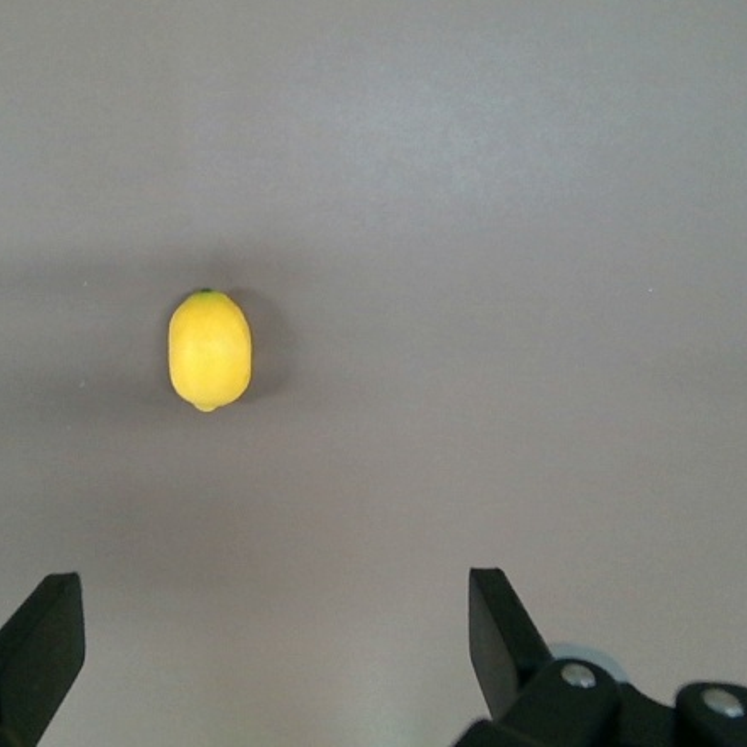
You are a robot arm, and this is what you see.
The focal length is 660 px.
Operator: I want to touch the lemon at (207, 327). How should I move, in my own frame? Roughly is fine.
Robot: Left by 6 cm, up by 4 cm, forward by 30 cm.
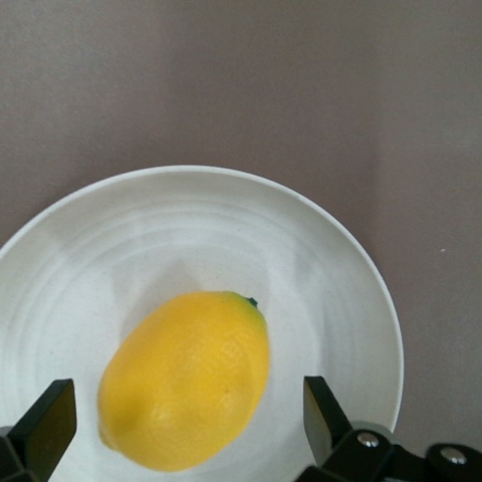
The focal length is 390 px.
Operator: I want to touch the plate at (145, 236). How should I move, in my own frame? Roughly is fine.
Robot: Left by 2 cm, up by 6 cm, forward by 3 cm.
